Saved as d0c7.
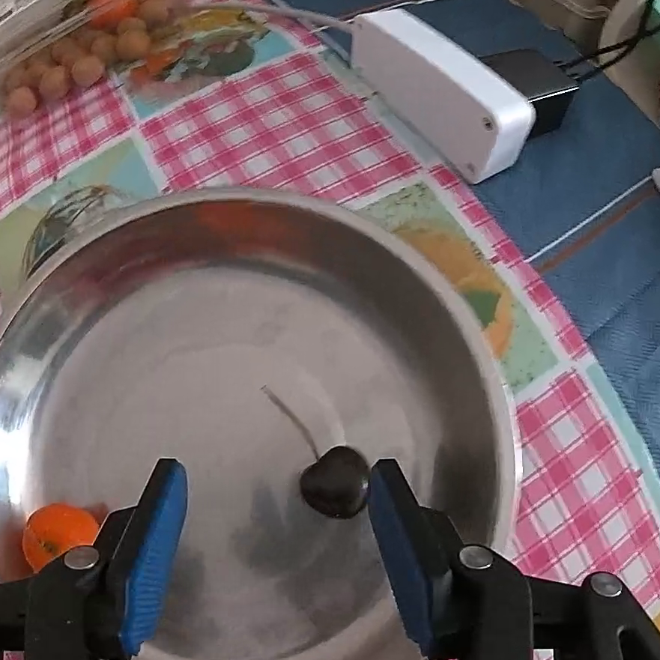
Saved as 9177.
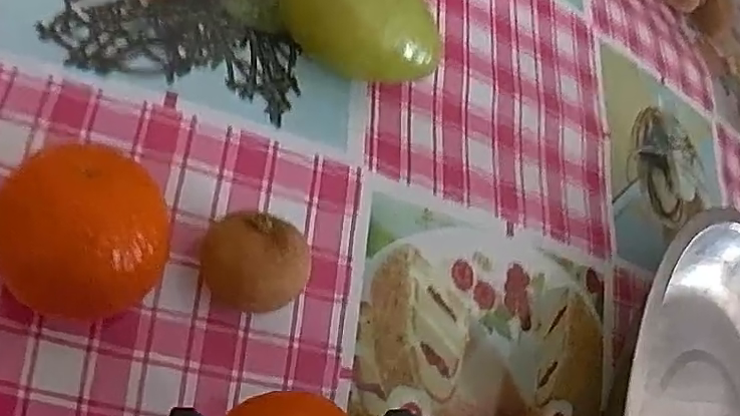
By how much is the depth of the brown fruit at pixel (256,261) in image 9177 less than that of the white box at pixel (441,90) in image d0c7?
5.1 cm

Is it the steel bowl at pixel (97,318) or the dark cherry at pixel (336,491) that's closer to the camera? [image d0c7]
the dark cherry

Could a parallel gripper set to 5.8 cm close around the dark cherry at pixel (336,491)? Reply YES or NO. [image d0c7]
YES

